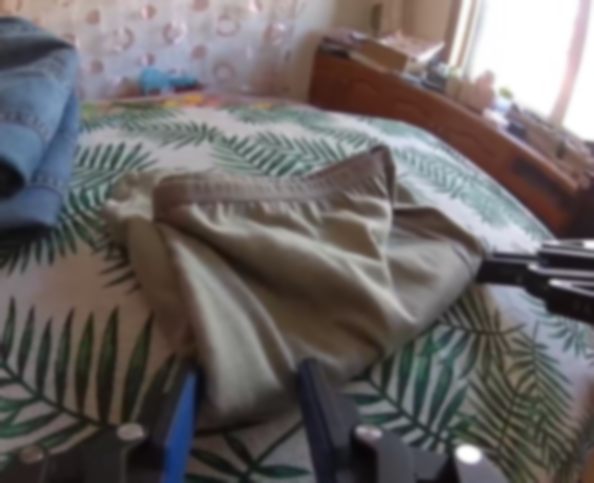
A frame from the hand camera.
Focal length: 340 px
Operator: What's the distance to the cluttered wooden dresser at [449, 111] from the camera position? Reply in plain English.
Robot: The camera is 136.4cm from the cluttered wooden dresser at [449, 111].
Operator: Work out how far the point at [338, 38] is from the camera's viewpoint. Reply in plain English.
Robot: Roughly 192.1cm from the viewpoint.
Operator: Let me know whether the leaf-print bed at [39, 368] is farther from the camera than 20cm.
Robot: No.
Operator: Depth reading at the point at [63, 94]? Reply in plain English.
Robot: Approximately 19.2cm.
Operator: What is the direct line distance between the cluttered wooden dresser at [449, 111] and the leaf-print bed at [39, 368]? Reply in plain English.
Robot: Looks like 163.7cm.
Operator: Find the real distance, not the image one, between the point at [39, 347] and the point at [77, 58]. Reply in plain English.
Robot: Around 26.0cm, point to point.
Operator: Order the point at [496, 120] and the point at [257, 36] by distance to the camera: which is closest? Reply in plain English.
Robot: That's the point at [496, 120].
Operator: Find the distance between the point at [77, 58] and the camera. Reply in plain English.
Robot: Maybe 22.8cm.
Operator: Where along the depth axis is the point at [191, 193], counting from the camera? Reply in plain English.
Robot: Its depth is about 15.2cm.
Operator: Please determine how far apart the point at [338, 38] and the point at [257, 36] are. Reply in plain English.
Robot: That's roughly 51.5cm.
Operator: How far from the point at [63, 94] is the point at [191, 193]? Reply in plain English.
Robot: About 15.6cm apart.
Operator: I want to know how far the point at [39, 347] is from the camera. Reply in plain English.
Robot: That's 11.2cm.
